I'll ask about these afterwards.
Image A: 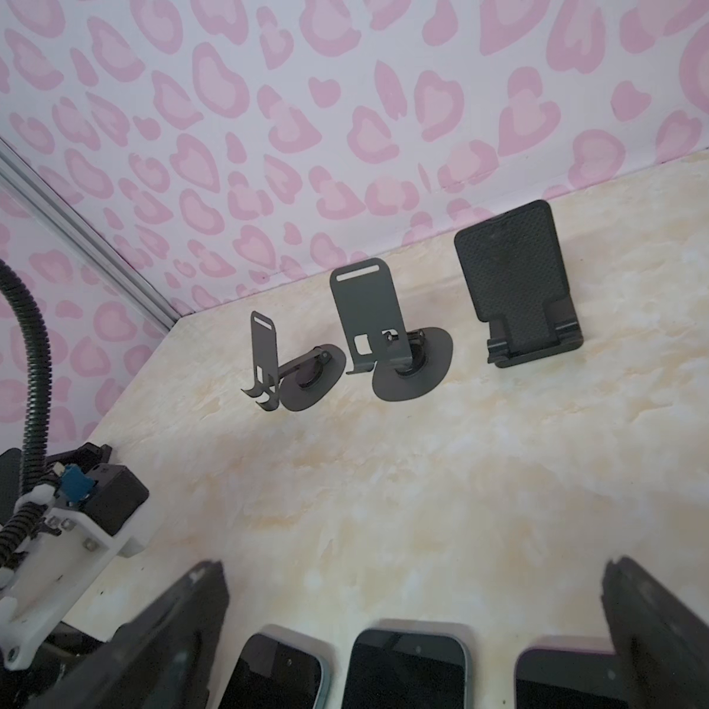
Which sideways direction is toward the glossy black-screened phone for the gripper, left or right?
right
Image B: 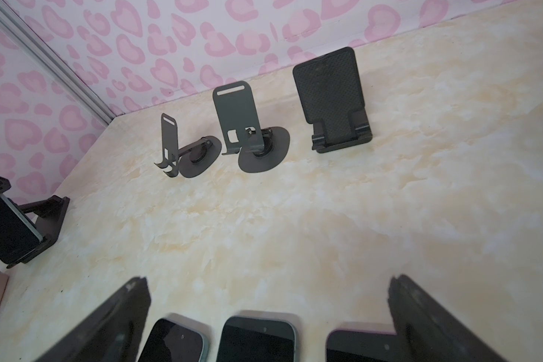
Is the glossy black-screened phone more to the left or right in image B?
right
